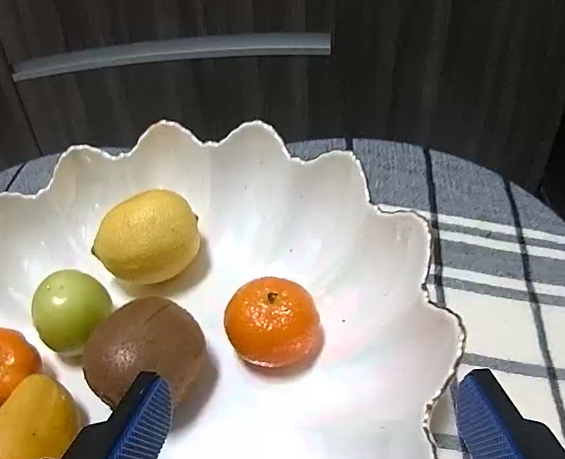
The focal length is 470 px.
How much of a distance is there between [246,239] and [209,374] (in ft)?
0.294

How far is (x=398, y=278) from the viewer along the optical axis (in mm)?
220

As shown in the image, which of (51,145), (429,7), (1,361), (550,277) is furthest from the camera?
(51,145)

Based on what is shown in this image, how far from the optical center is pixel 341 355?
232 mm

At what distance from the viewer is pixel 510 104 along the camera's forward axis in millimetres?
716

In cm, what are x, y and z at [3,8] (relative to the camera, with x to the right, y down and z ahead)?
(-49.3, -39.0, 64.5)

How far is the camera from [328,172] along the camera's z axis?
262mm

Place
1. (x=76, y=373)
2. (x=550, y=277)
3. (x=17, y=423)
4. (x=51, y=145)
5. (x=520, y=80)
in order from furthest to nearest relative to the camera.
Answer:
(x=51, y=145) > (x=520, y=80) > (x=550, y=277) > (x=76, y=373) > (x=17, y=423)

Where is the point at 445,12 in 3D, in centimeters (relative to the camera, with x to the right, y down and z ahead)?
(23.9, -33.1, 61.9)

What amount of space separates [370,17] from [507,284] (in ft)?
1.693

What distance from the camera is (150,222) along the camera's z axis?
248 millimetres

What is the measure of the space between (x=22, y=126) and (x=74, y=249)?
709mm

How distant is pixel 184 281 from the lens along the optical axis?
280mm

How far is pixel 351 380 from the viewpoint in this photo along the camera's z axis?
220 millimetres

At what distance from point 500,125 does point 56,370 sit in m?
0.774

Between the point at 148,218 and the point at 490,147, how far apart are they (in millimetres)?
719

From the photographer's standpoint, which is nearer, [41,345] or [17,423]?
[17,423]

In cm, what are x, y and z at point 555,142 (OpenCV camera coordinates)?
(47.5, -15.9, 70.9)

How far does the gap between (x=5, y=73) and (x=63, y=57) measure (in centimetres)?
13.8

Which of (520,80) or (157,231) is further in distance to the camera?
(520,80)

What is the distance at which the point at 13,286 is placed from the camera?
10.16 inches

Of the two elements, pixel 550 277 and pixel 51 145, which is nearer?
pixel 550 277

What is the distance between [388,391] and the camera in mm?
195
